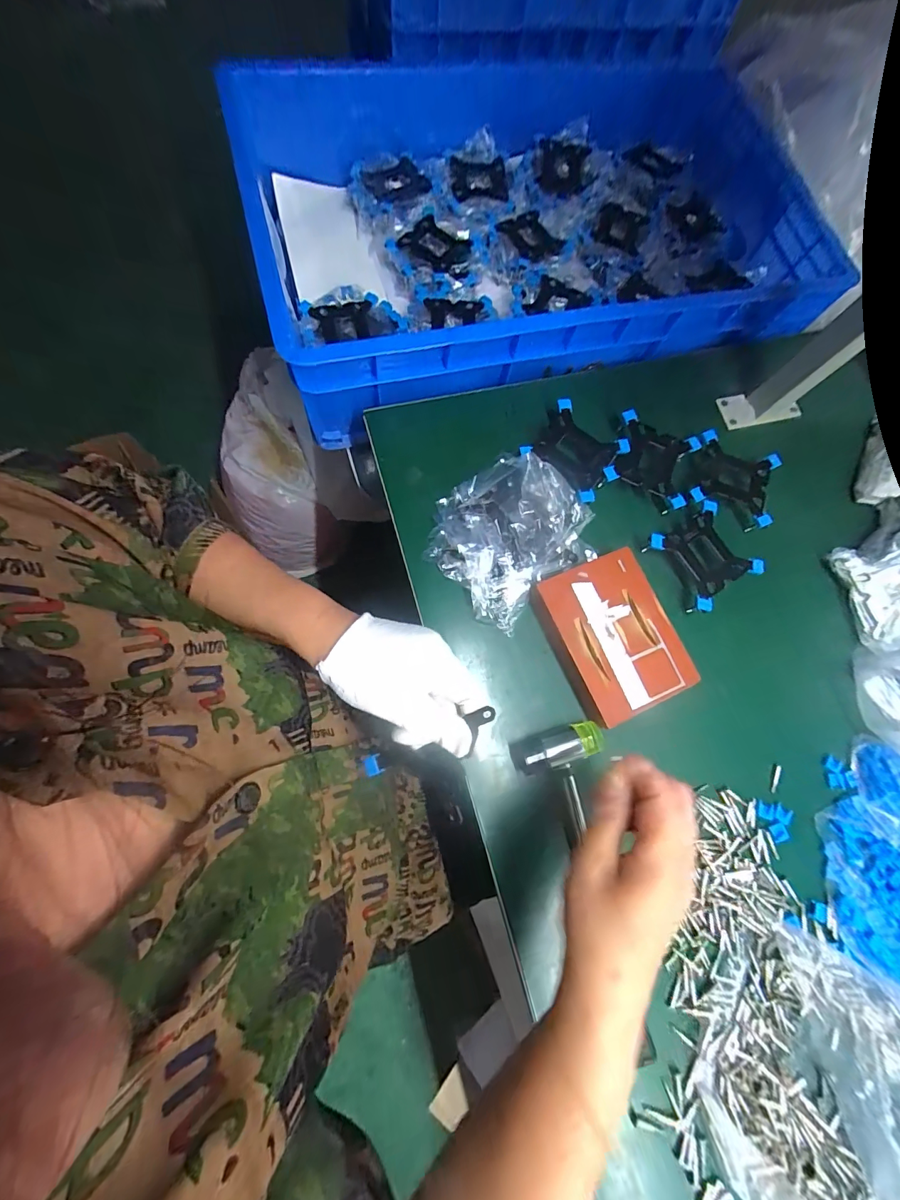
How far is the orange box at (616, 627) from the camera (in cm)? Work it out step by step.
Opposite edges: (574, 566), (648, 708)
Physical size ≈ 14.6 cm
Apparent size = √((648 - 574)² + (708 - 566)²) = 160 px
Focal length ≈ 420 px
Distance = focal length · physical size / apparent size = 420 · 14.6 / 160 = 38.3 cm
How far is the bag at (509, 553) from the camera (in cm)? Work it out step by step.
Opposite edges: (446, 577), (565, 478)
Physical size ≈ 14.7 cm
Apparent size = √((565 - 446)² + (577 - 478)²) = 155 px
Distance = focal length · physical size / apparent size = 420 · 14.7 / 155 = 39.8 cm
